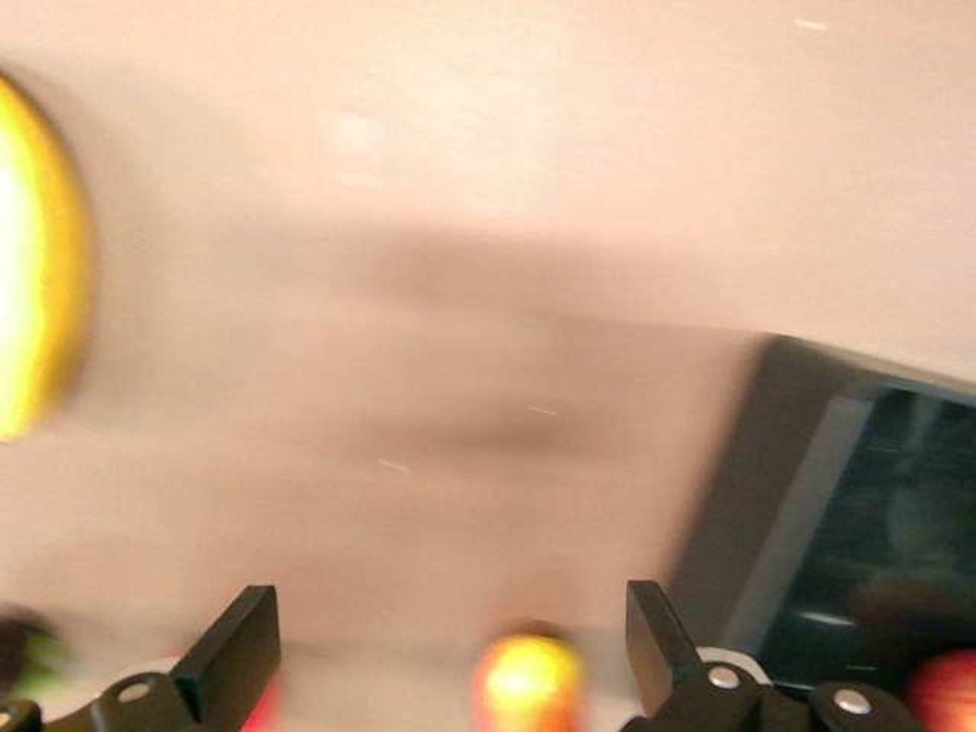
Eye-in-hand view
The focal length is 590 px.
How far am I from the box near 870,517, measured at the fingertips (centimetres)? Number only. 29.8
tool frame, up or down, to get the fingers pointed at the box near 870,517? down
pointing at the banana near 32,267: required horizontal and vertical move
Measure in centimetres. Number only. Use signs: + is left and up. (20.5, 10.1)
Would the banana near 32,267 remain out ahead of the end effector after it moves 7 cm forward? yes
